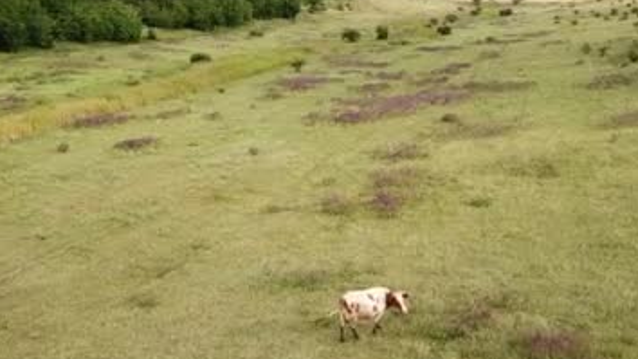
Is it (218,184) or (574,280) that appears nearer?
(574,280)

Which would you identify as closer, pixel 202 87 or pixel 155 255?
pixel 155 255

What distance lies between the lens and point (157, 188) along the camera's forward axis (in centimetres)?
3138

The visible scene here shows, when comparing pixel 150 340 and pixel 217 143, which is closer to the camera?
pixel 150 340

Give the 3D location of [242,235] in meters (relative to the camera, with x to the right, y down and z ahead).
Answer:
(-2.52, 1.83, 24.95)

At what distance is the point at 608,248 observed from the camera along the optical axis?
2103 centimetres

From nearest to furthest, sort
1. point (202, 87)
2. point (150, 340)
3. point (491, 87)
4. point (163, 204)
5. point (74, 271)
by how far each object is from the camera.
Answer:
point (150, 340) → point (74, 271) → point (163, 204) → point (491, 87) → point (202, 87)

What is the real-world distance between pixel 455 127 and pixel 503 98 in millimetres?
8139

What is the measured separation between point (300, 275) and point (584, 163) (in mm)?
13836

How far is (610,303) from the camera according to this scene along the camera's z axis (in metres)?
17.6

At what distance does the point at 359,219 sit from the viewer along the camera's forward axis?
25.5 metres

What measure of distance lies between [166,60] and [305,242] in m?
52.8

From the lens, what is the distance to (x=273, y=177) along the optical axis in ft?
105

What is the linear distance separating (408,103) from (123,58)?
3787cm

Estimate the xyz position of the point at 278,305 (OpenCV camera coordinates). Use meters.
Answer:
(-1.02, 3.15, 19.13)

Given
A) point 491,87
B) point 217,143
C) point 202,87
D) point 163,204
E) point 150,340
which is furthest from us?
point 202,87

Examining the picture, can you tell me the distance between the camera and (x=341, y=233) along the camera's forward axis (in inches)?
952

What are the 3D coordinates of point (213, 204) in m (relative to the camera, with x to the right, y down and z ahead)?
(-3.99, 0.95, 28.74)

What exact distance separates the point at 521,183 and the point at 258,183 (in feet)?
33.7

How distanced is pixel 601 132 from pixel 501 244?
48.1 ft

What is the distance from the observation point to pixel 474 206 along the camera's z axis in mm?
25699

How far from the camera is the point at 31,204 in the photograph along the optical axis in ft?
98.4

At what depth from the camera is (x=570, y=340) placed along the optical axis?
52.1ft
